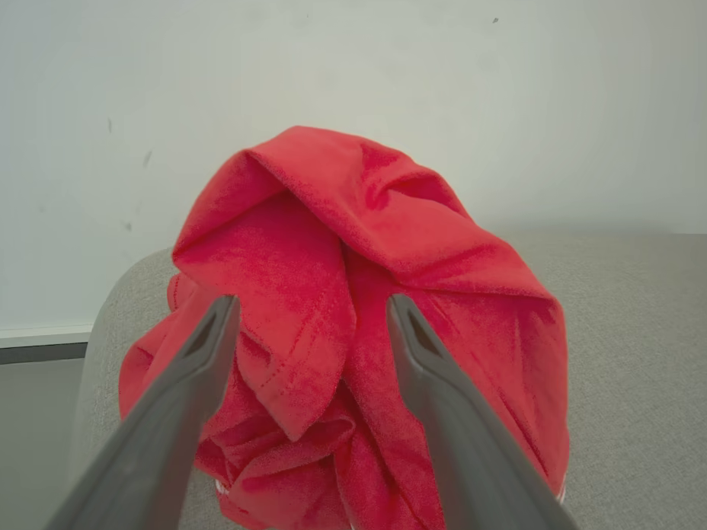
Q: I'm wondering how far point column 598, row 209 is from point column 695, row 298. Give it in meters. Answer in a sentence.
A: The Euclidean distance from point column 695, row 298 to point column 598, row 209 measures 0.286 meters.
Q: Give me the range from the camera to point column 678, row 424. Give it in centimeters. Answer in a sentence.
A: Point column 678, row 424 sits 23.1 centimeters from the camera.
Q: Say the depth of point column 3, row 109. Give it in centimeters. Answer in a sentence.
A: Seen from the camera, point column 3, row 109 lies at a depth of 32.9 centimeters.
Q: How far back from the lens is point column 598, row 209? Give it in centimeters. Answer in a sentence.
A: In camera coordinates, point column 598, row 209 has a depth of 61.0 centimeters.
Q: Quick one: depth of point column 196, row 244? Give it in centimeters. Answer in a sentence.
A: The camera is separated from point column 196, row 244 by 14.5 centimeters.
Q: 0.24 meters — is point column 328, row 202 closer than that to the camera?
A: Yes
